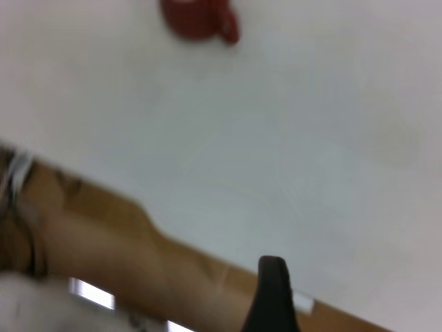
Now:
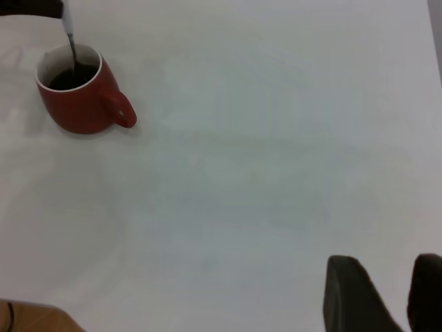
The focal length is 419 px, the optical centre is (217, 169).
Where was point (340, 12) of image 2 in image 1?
out of view
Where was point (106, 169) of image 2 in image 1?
[201, 80]
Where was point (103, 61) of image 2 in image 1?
out of view
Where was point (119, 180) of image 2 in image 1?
[211, 94]
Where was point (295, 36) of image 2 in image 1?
out of view
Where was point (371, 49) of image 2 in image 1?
out of view
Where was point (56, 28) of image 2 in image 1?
out of view
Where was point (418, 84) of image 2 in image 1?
out of view
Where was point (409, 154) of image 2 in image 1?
out of view
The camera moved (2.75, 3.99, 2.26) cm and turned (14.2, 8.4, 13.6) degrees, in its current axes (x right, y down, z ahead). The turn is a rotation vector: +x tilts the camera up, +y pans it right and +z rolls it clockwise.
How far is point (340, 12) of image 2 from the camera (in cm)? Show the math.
Match in image 1: out of view, so can't triangulate
Estimated depth ≈ 70.2 cm
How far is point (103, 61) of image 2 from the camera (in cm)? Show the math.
Match in image 1: out of view, so can't triangulate
Estimated depth ≈ 52.4 cm
